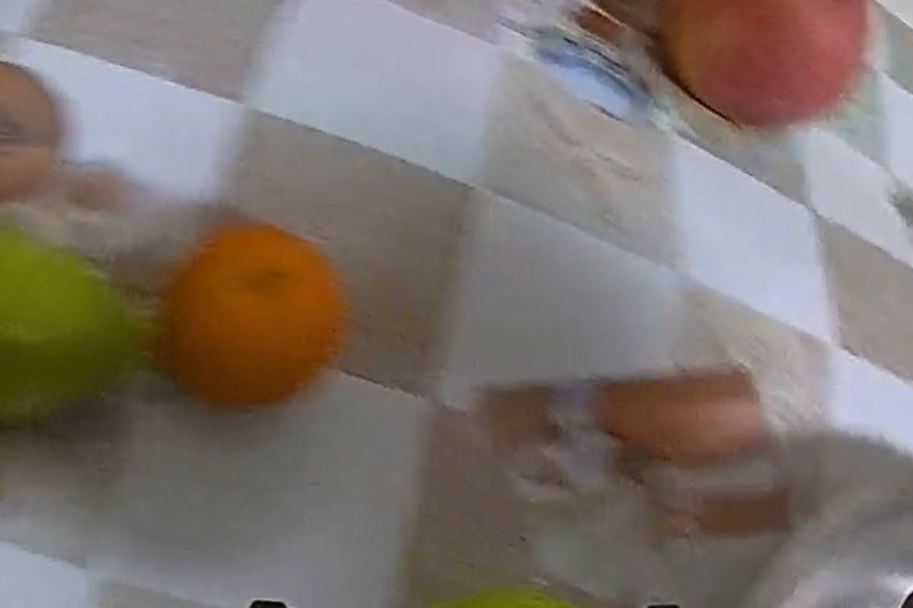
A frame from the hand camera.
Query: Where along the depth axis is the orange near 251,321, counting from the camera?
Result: Relative to the camera, the orange near 251,321 sits at a depth of 16.4 centimetres.
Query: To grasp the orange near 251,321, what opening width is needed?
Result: From the image, the width of the orange near 251,321 is estimated at 4.0 centimetres.
